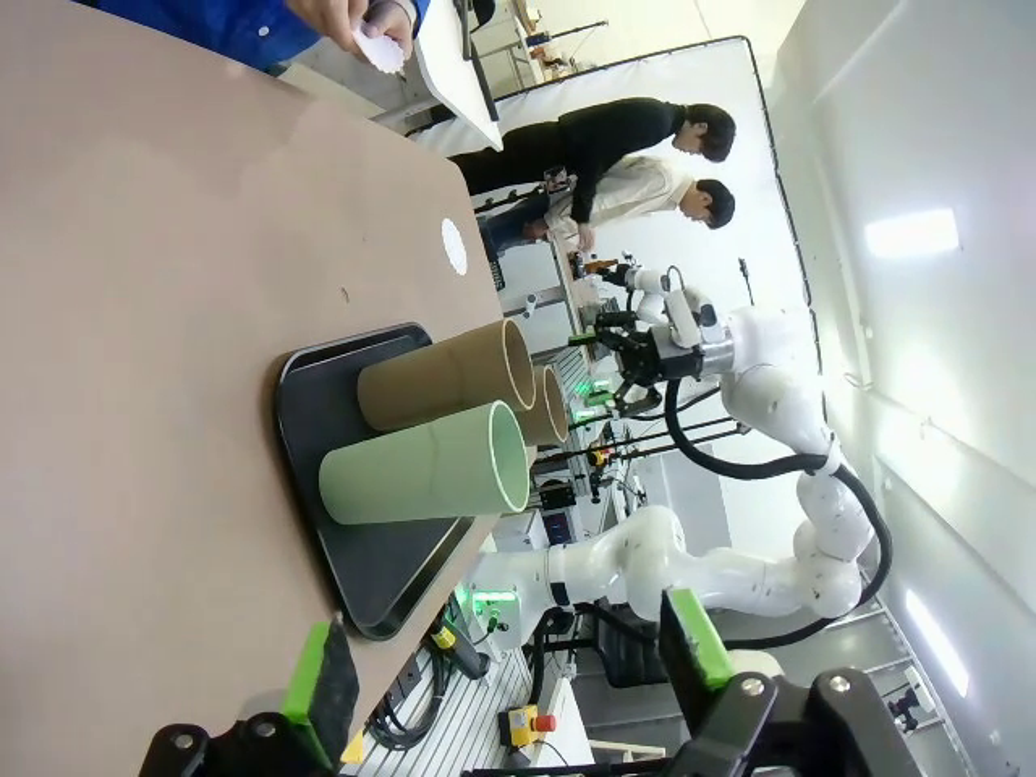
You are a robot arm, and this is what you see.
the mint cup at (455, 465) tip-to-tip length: 16.6 cm
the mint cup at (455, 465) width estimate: 6.9 cm
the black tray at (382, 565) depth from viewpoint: 52.8 cm
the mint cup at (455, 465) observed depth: 40.5 cm
